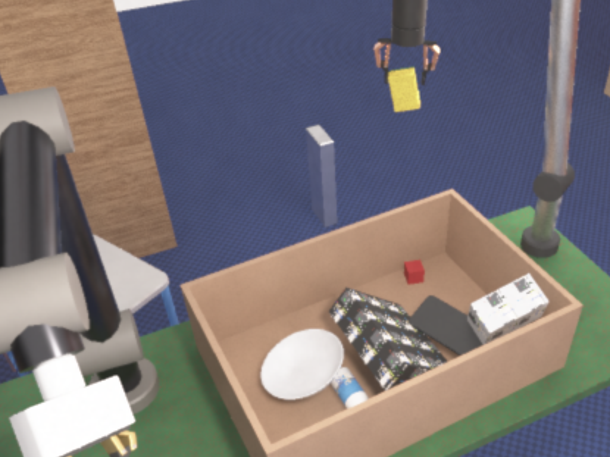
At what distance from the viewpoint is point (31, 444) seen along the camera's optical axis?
2.333ft

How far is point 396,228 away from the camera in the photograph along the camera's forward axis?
138.0cm

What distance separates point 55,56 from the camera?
2364mm

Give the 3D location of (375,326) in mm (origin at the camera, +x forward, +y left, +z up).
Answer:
(1138, -123, -171)

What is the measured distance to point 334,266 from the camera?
136.3 centimetres

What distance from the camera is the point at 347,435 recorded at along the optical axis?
1010 mm

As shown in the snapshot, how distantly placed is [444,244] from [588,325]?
35.8cm

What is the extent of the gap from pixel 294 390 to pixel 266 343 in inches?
5.67

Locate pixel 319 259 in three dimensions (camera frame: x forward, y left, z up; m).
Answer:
(1.332, -0.030, -0.062)

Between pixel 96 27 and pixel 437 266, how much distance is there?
5.054ft

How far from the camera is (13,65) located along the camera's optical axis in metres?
2.332

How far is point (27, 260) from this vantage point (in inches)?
30.48

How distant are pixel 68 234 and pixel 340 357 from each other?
50.4 centimetres

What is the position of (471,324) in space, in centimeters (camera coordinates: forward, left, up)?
(119.3, -30.6, -17.6)

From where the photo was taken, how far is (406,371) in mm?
1078

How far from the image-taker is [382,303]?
1.262 metres
